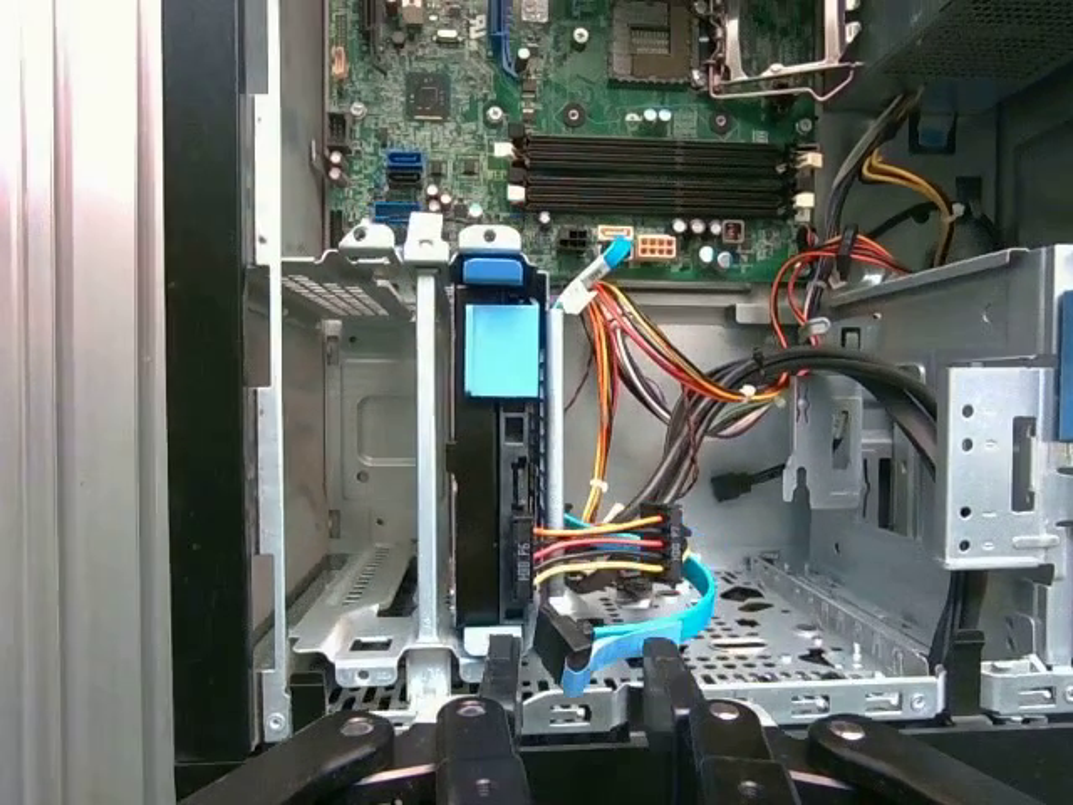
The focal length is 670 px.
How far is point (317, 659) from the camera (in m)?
0.187
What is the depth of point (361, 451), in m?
0.340
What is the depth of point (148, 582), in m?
0.334
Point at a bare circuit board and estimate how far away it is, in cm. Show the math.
Position in the image: (466, 101)
Edges: (327, 140), (807, 140)
Size in pixels = 807 - 327 = 480 px
Real size ~ 23.9 cm
Depth = focal length * real size / size in pixels = 670 * 23.9 / 480 = 33.4 cm
